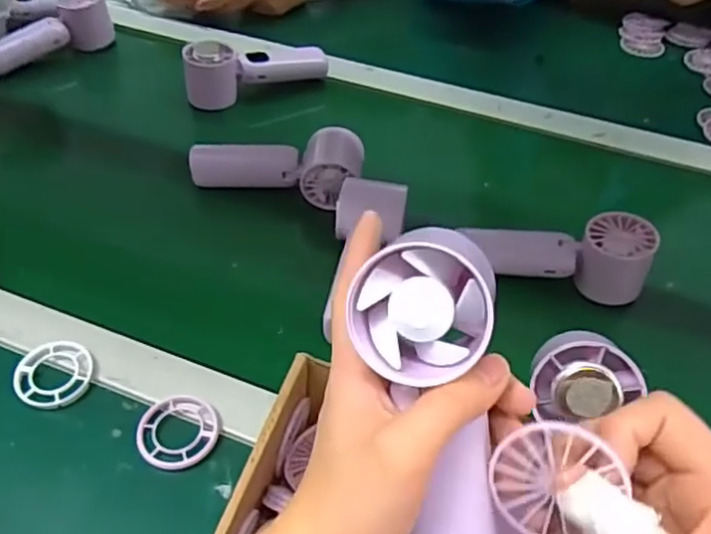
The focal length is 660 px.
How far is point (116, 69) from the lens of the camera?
845 millimetres

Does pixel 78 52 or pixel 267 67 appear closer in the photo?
pixel 267 67

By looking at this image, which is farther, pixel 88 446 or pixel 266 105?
pixel 266 105

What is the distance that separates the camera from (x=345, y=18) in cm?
92.5

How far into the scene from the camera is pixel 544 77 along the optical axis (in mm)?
822

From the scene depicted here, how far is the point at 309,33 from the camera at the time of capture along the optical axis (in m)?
0.90

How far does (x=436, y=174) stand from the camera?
36.58 inches

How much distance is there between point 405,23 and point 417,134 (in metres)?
0.16

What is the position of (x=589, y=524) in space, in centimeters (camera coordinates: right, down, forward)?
(8.2, 9.0, 23.2)

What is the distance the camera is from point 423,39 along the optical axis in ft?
2.96

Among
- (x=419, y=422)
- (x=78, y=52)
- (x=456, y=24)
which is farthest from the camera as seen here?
(x=456, y=24)

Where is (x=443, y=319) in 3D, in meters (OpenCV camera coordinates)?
(0.033, 0.020, 0.251)

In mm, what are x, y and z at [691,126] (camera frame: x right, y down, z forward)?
(361, -150, 728)

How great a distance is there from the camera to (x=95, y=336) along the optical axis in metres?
0.49

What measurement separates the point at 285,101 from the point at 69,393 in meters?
0.43

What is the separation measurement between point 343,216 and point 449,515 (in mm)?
329

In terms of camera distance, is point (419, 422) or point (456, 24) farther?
point (456, 24)

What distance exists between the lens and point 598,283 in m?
0.55

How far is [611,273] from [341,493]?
1.235 ft

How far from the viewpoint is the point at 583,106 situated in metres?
0.77

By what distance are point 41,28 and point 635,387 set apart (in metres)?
0.74

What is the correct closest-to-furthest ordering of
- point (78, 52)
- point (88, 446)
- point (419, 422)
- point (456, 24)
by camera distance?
point (419, 422)
point (88, 446)
point (78, 52)
point (456, 24)

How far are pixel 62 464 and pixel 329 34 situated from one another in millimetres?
676
